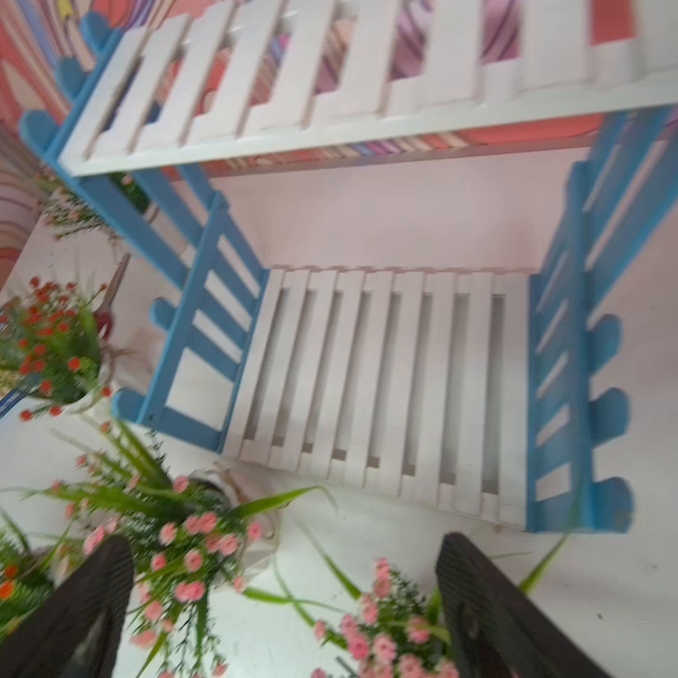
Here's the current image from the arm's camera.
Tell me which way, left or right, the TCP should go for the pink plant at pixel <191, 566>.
Left.
